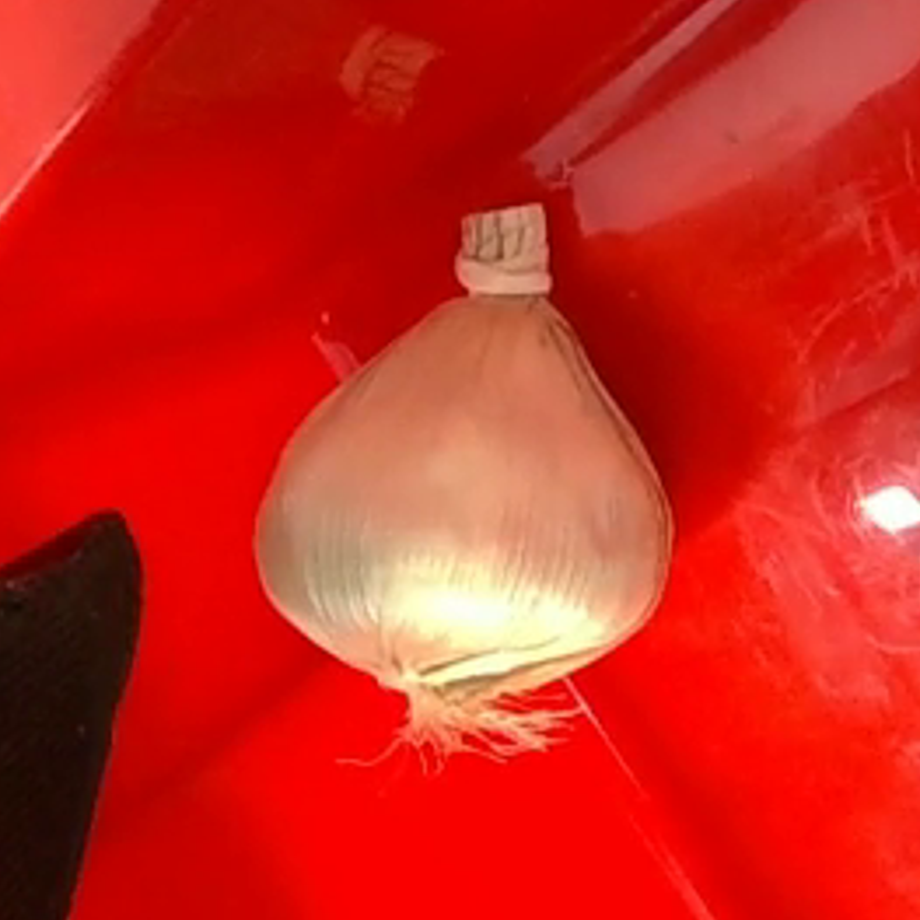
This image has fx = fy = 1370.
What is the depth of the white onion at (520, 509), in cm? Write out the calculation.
True span ≈ 4.0 cm
Edges: (356, 373), (649, 617)
Span in the image = √((649 − 356)² + (617 − 373)²) = 381 px
Distance = focal length × true span ÷ span in the image = 1370 × 4.0 ÷ 381 = 14.4 cm
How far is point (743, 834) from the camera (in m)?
0.17
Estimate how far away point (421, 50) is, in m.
0.12
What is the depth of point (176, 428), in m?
0.16
